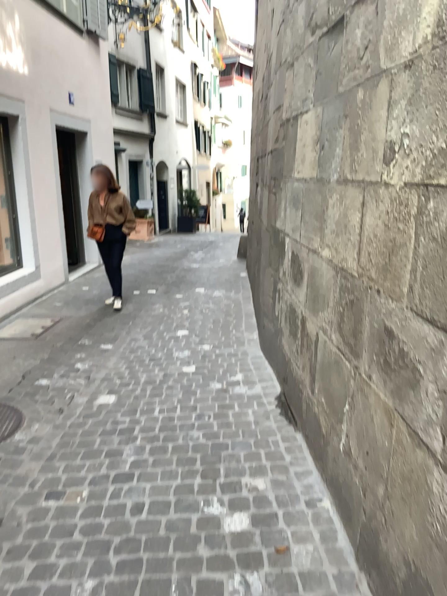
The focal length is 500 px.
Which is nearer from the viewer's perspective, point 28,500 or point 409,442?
point 409,442

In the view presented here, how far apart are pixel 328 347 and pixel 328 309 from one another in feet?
0.56

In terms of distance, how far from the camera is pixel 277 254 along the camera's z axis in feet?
12.1

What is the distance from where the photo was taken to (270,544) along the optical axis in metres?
1.93

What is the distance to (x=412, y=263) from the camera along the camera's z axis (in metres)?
1.43

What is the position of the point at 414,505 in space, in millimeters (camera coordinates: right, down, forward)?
(539, 601, 1400)

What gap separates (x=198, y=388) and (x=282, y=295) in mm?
849

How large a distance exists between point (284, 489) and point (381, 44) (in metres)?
1.83

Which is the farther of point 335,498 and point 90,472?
point 90,472

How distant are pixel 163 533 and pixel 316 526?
62 cm

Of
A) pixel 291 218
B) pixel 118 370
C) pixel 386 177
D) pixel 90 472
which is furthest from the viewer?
pixel 118 370

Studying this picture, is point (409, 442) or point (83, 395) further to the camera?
point (83, 395)

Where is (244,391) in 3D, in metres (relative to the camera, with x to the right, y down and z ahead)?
(0.14, 0.66, 3.28)

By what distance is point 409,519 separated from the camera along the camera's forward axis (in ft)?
4.70

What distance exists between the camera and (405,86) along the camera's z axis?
57.9 inches

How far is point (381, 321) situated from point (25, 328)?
4091 millimetres

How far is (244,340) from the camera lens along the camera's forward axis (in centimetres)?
439

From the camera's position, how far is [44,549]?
6.38 feet

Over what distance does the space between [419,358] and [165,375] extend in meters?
2.48

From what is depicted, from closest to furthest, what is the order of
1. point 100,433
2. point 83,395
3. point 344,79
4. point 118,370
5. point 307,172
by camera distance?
1. point 344,79
2. point 307,172
3. point 100,433
4. point 83,395
5. point 118,370

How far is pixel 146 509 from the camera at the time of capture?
2148 mm

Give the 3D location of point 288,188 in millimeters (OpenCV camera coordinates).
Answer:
(420, -654, 3164)

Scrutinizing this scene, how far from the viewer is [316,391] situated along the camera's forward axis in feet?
8.07
